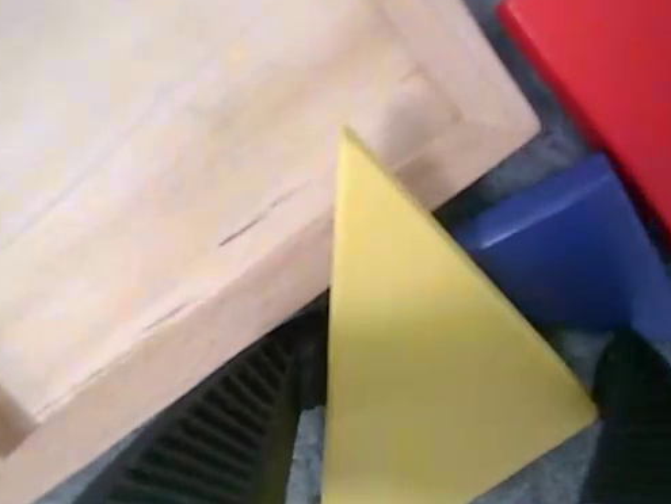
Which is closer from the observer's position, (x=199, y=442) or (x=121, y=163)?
(x=199, y=442)

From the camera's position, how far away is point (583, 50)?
0.10m

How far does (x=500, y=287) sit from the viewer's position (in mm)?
116

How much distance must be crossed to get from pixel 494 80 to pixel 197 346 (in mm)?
71

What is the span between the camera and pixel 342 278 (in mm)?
102

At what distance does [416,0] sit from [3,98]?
75 mm

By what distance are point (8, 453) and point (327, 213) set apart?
0.07 metres

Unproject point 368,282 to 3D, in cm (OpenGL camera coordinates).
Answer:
(0.5, -0.5, -10.3)

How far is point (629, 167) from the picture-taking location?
0.360 ft

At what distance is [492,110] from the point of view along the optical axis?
0.10 metres

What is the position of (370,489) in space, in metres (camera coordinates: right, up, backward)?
(0.007, -0.046, -0.121)

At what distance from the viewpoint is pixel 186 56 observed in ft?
0.36

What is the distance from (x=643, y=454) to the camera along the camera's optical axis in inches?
3.42

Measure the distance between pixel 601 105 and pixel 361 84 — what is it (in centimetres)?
4.3

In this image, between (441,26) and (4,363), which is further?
(4,363)

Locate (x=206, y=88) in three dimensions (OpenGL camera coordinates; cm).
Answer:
(-2.3, 2.9, -11.1)

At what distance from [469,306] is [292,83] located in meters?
0.05

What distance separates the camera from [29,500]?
0.402ft

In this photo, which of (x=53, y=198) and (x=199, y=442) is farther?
(x=53, y=198)

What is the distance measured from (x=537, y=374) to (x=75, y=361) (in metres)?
0.09

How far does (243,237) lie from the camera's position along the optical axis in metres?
0.12
